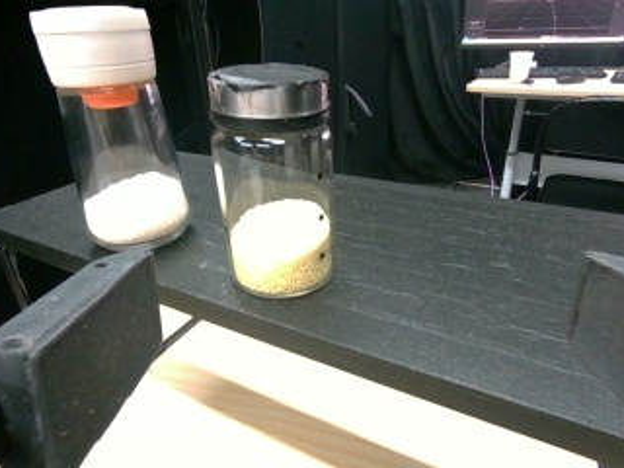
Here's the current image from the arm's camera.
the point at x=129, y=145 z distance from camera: 240 millimetres
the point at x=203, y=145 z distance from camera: 1645 millimetres
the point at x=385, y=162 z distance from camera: 2321 millimetres
